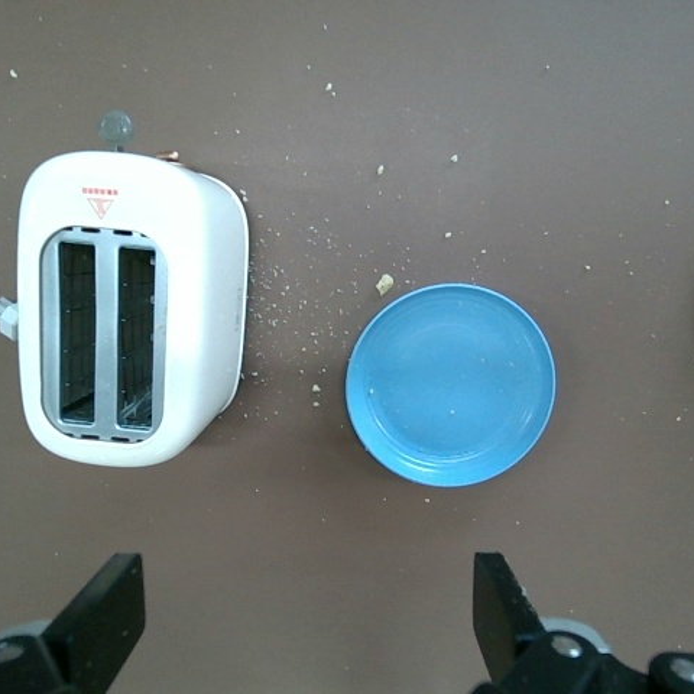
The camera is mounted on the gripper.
1. Would the white toaster be cut away before the middle if you cropped the photo bit by bit from its right side?
no
2. To tow the white toaster further from the centre of the photo, which side of it should the rope be tied to, right or left?
left
